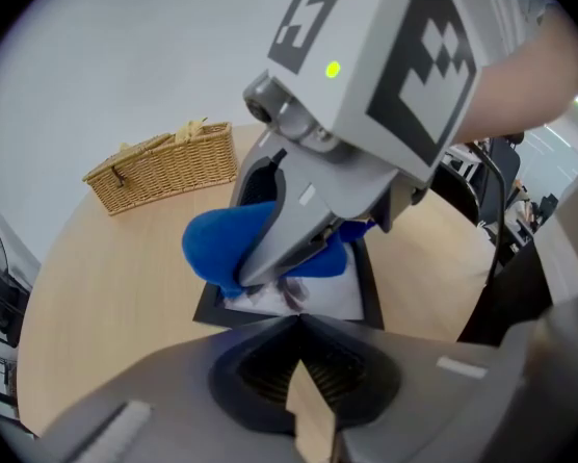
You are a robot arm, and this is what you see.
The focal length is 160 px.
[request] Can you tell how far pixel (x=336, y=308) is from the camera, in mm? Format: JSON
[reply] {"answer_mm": 118}
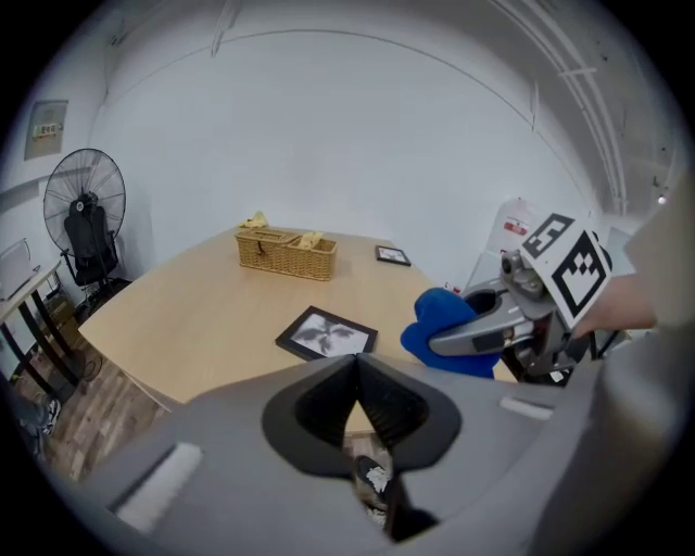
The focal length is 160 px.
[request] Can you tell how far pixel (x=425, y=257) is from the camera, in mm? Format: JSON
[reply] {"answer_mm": 1151}
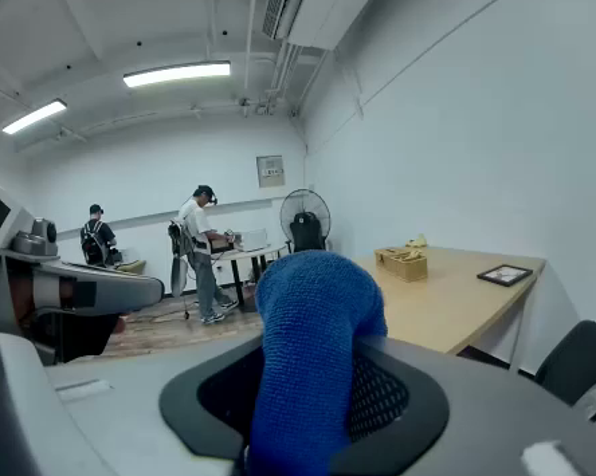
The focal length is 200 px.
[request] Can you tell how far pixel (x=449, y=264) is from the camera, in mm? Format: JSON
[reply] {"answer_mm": 872}
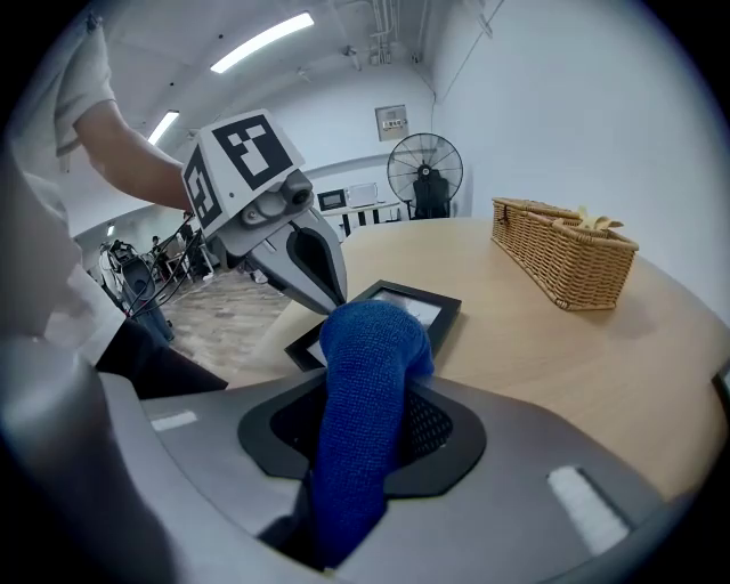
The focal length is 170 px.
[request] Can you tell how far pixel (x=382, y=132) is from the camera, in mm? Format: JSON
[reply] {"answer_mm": 2240}
